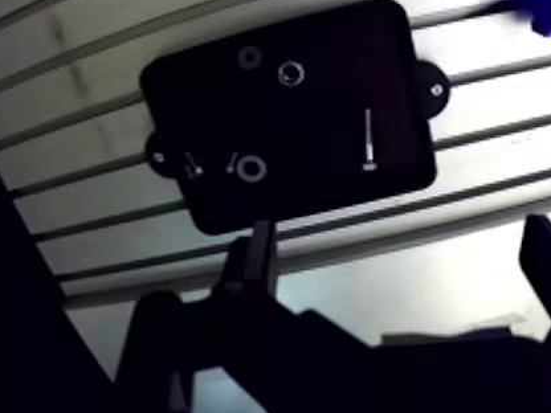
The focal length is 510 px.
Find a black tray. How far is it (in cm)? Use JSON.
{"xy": [323, 118], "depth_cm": 38.1}
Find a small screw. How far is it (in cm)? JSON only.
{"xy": [194, 163], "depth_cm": 39.5}
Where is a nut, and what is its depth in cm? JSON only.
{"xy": [292, 74], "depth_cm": 36.5}
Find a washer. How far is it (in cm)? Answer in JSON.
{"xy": [248, 166], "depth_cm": 39.9}
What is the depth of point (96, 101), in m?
0.384
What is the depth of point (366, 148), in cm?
38.6
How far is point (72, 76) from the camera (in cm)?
37.5
